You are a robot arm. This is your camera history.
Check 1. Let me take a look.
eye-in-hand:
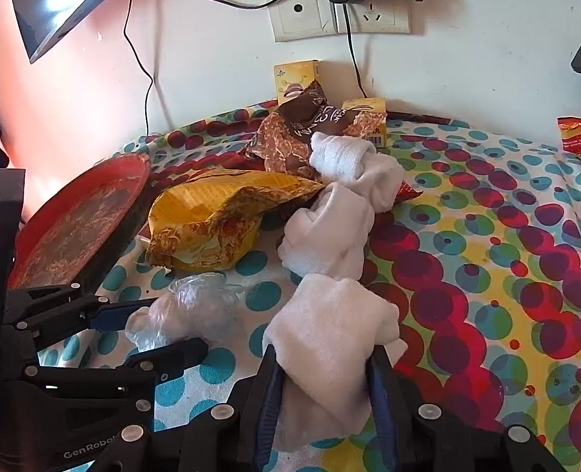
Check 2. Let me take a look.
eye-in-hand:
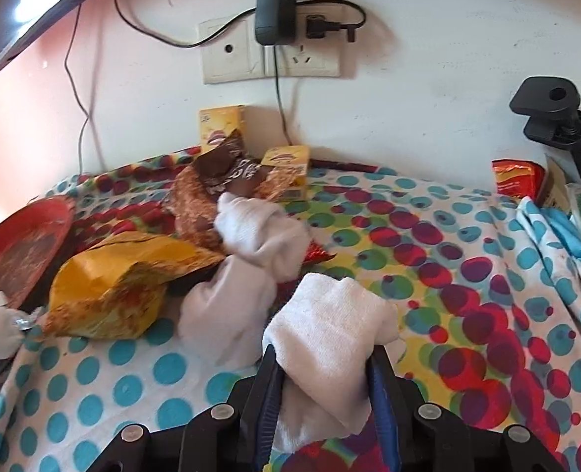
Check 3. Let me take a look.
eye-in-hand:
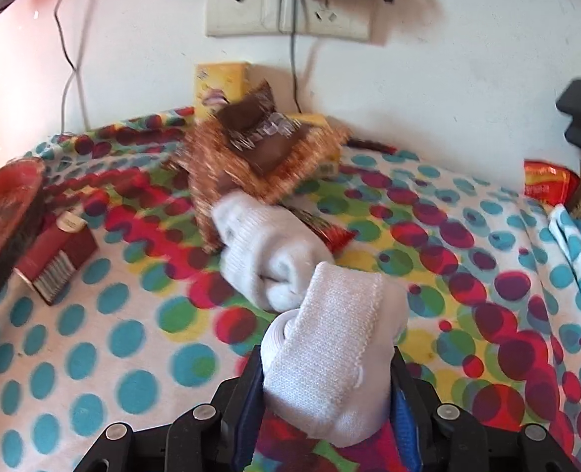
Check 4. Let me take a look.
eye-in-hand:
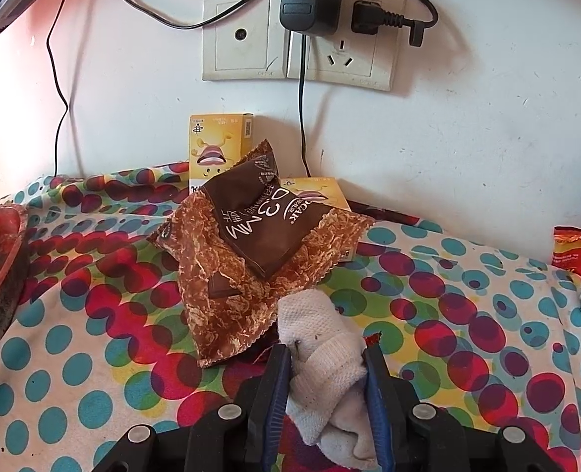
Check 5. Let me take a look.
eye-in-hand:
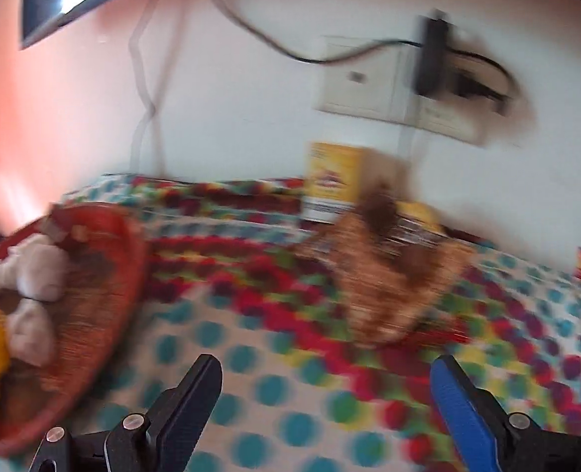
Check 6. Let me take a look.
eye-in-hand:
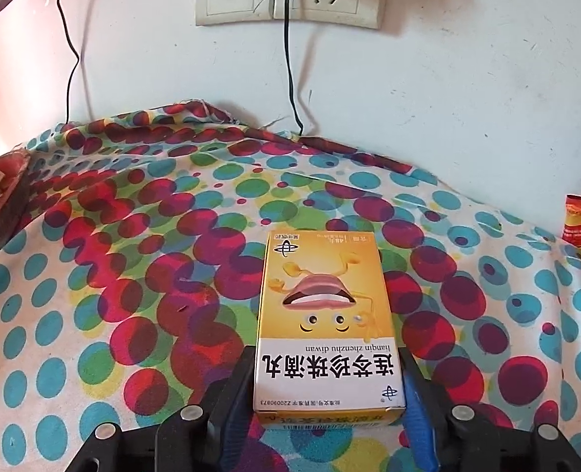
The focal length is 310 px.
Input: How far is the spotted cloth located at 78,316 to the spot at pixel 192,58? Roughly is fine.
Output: Just about 251 millimetres.
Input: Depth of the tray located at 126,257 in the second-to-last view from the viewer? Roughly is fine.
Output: The camera is 296 millimetres from the tray located at 126,257 in the second-to-last view.
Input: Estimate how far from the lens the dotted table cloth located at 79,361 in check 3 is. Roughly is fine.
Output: Approximately 133 millimetres.
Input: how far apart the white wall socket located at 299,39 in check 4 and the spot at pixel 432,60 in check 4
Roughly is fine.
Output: My estimate is 102 millimetres.
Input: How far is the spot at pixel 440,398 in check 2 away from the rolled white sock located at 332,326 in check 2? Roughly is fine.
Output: My estimate is 89 millimetres.
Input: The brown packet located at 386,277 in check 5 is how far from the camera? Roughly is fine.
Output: Depth: 204 millimetres.
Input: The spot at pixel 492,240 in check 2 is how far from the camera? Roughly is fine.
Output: Close to 225 millimetres.
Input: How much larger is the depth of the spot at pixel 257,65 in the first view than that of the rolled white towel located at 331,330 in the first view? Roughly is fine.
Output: The spot at pixel 257,65 in the first view is farther by 266 millimetres.
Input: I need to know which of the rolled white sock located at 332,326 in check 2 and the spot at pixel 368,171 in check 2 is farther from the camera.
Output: The spot at pixel 368,171 in check 2 is the more distant one.
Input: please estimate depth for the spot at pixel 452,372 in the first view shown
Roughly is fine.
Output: I'd say 129 millimetres.
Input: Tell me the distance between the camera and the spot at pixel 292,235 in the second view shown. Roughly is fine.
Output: The spot at pixel 292,235 in the second view shown sits about 177 millimetres away.
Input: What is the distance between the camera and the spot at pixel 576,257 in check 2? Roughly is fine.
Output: The camera is 177 millimetres from the spot at pixel 576,257 in check 2.
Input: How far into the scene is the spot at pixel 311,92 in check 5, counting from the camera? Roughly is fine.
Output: About 302 millimetres from the camera.
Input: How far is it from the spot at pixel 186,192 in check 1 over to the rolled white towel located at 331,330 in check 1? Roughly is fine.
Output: It's about 121 millimetres.
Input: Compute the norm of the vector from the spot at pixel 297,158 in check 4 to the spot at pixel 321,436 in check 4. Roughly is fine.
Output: Around 229 millimetres.
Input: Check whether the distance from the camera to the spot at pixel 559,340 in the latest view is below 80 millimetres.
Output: no
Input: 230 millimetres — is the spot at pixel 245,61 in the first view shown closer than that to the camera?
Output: no
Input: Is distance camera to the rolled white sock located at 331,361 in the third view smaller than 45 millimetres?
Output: no
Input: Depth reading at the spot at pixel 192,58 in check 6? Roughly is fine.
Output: It's 260 millimetres away.
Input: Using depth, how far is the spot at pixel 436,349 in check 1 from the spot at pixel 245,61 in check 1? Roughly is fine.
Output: Roughly 413 millimetres in a straight line.
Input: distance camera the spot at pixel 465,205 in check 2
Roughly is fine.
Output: The spot at pixel 465,205 in check 2 sits about 286 millimetres away.
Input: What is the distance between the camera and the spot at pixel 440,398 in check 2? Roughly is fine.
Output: Roughly 136 millimetres from the viewpoint.
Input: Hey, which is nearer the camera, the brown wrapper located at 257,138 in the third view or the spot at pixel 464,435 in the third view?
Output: The spot at pixel 464,435 in the third view is nearer.
